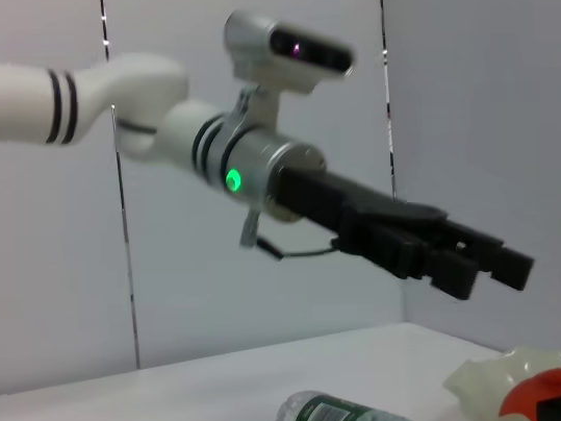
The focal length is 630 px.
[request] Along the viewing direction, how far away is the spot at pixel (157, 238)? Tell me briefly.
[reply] Roughly 85.6cm.
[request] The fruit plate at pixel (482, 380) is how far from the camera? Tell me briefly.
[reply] Maybe 55.1cm.
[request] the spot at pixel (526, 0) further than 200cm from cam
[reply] Nope.
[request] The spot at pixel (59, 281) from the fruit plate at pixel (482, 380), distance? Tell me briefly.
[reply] Around 53.5cm.
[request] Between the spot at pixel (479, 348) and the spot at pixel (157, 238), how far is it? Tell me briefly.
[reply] Straight line: 44.5cm.
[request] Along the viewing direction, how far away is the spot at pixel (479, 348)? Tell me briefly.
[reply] 80.4cm from the camera.
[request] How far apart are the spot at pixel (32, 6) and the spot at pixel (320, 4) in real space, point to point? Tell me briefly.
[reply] Just about 38.7cm.
